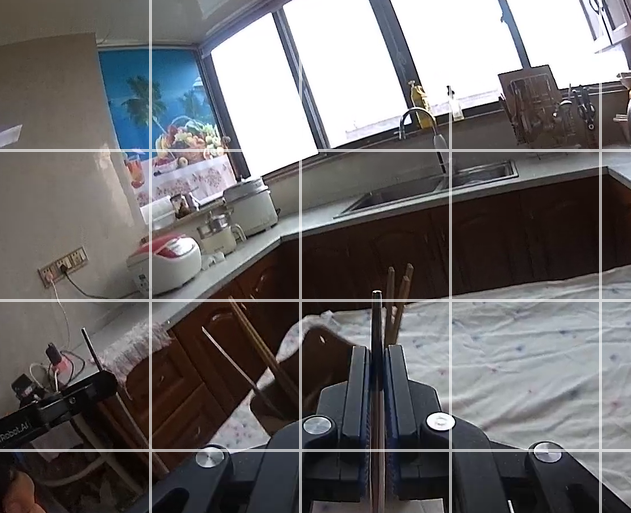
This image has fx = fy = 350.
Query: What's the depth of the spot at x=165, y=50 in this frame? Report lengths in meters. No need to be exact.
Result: The depth is 1.9 metres.
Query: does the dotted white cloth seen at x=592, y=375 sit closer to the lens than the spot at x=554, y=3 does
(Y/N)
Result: Y.
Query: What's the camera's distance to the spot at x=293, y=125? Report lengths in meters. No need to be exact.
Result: 2.1 metres.
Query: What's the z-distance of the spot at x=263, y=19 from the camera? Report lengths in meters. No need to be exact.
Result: Roughly 1.9 metres.
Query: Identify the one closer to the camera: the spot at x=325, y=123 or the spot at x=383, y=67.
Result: Closer: the spot at x=383, y=67
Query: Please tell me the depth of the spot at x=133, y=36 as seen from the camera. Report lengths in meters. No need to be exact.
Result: Maybe 1.6 metres.
